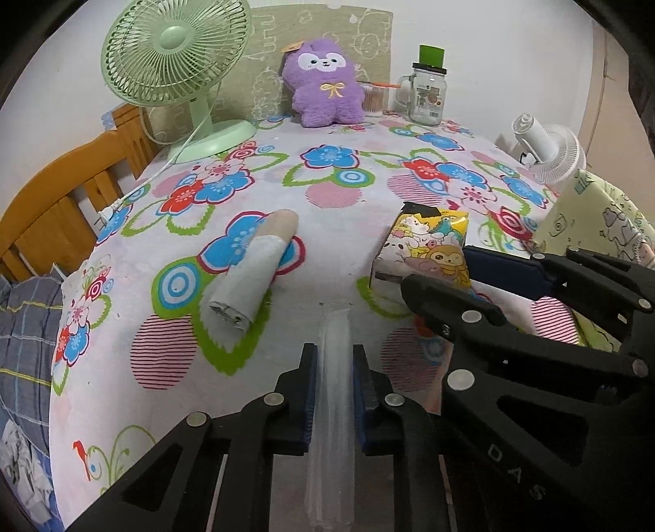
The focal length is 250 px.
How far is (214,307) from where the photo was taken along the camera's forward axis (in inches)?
5.51

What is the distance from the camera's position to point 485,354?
60mm

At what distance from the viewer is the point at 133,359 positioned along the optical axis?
0.425 ft

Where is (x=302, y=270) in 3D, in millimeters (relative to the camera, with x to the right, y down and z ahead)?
(-19, -11, 176)

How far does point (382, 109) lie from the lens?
1.496ft

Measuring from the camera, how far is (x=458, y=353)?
2.66 inches

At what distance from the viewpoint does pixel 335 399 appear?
0.311 feet

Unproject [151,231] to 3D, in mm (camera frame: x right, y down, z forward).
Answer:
(-190, -58, 215)

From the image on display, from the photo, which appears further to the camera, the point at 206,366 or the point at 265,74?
the point at 265,74

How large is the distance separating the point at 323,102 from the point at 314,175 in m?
0.22

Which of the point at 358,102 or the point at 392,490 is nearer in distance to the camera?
the point at 392,490

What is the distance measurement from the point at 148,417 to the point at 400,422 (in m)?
0.14

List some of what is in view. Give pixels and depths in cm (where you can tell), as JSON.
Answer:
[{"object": "flowered tablecloth", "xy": [336, 196], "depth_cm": 23.5}, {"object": "long clear plastic sleeve", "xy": [334, 331]}, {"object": "white fan", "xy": [547, 151]}, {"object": "wooden headboard", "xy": [53, 204]}]

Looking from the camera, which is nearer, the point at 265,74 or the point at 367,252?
the point at 367,252

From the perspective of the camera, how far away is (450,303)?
0.303ft

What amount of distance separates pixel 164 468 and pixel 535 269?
155mm

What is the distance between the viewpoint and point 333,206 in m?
0.22

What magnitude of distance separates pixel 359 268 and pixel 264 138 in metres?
0.33
